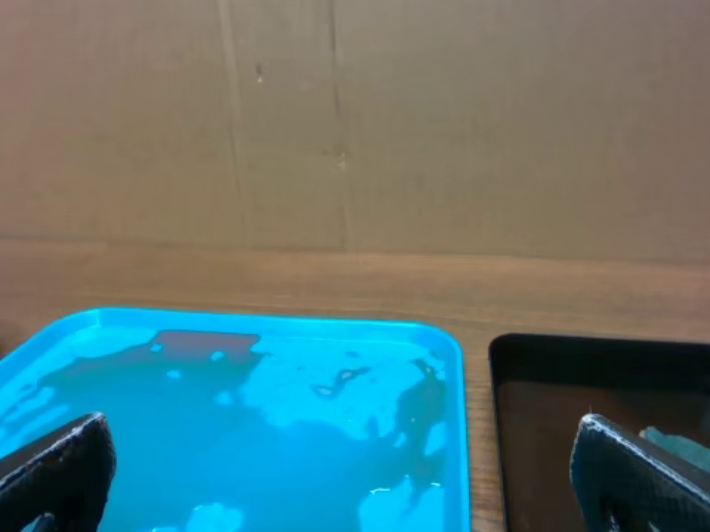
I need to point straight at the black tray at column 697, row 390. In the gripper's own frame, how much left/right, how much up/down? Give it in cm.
Right by 26.6 cm; down by 16.3 cm.
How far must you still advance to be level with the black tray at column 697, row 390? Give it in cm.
21.4 cm.
